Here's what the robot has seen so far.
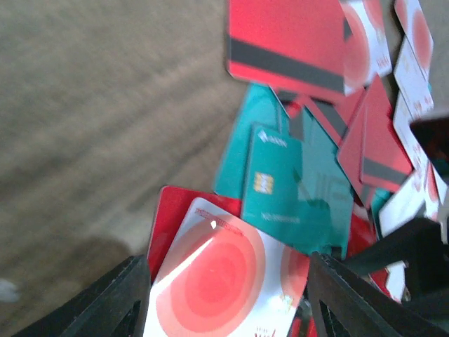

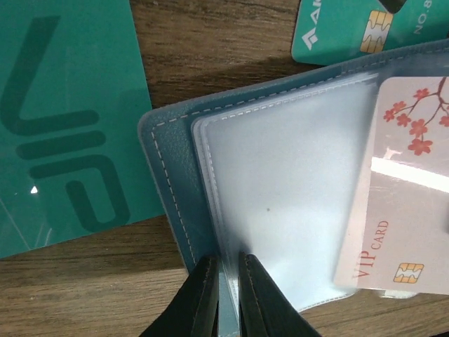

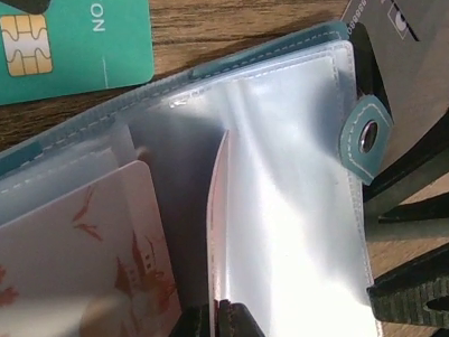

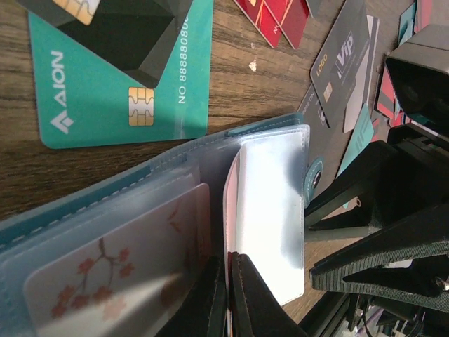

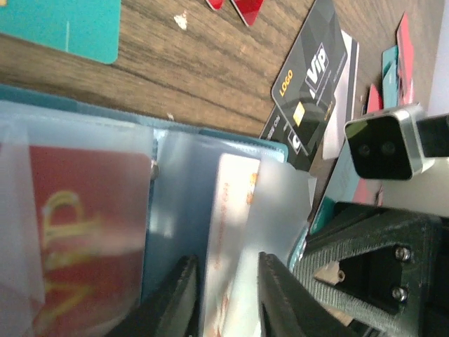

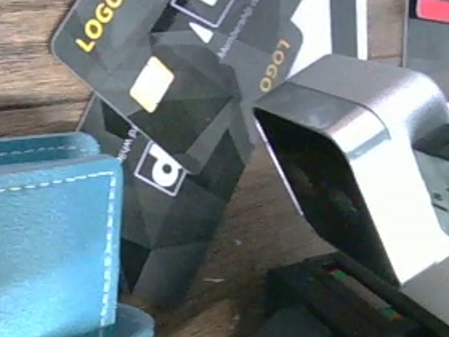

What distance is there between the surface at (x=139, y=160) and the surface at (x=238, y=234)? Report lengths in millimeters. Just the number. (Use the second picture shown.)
40
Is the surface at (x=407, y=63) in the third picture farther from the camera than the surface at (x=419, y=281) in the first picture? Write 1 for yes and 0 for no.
1
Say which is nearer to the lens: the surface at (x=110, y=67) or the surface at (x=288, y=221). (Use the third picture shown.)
surface at (x=110, y=67)
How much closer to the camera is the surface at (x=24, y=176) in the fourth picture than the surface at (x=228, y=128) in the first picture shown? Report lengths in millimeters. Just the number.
58
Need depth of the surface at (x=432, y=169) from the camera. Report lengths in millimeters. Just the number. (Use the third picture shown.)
149
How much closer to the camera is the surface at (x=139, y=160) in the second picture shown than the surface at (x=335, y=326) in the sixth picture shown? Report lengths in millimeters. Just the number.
81
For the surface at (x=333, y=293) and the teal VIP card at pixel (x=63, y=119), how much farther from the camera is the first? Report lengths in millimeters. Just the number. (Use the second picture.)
53
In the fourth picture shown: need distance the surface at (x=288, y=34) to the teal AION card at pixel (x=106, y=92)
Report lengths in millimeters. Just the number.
93
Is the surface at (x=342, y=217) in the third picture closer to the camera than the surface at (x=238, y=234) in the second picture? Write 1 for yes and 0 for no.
0
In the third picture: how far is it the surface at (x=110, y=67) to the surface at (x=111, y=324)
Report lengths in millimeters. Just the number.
54
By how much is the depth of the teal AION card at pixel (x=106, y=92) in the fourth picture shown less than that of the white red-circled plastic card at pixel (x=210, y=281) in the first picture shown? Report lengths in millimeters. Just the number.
42
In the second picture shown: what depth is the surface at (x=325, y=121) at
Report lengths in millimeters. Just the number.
79
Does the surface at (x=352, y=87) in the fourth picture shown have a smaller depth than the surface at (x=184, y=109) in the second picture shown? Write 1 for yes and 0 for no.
0
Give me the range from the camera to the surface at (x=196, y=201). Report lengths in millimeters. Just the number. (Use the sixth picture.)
169
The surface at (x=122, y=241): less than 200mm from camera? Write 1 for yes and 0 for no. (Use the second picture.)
1
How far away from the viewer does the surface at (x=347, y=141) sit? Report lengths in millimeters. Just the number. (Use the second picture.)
83
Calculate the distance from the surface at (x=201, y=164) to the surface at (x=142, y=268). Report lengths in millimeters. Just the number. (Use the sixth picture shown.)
32
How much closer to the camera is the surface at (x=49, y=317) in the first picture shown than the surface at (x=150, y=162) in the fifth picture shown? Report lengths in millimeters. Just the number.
22
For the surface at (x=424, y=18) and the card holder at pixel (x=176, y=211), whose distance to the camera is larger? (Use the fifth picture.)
surface at (x=424, y=18)
